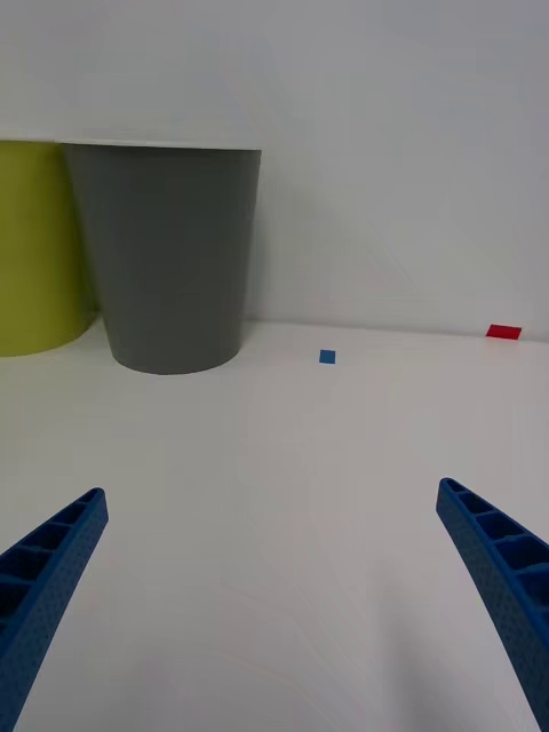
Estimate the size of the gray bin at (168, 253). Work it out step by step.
True size: about 22.4 cm
Opposite edges: (154, 372), (162, 148)
Size in the image = sqrt((162 - 154)^2 + (372 - 148)^2) = 224 px
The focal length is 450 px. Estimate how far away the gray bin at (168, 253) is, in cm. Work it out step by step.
Depth = focal length * true size / size in the image = 450 * 22.4 / 224 = 45.0 cm
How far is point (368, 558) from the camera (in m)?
0.28
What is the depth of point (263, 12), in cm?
48.2
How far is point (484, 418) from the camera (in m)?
0.44
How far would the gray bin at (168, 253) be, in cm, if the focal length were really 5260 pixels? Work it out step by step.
Depth = focal length * true size / size in the image = 5260 * 22.4 / 224 = 526.0 cm
